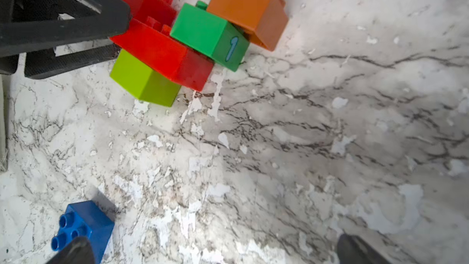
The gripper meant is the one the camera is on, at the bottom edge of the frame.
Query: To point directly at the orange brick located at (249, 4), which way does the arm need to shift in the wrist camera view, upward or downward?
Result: up
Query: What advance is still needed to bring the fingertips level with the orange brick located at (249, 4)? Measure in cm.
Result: around 7.0 cm
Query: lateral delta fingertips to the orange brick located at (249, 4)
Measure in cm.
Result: right: 1.9 cm
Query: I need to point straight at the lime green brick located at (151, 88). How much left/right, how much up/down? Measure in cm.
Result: left: 3.6 cm / up: 2.7 cm
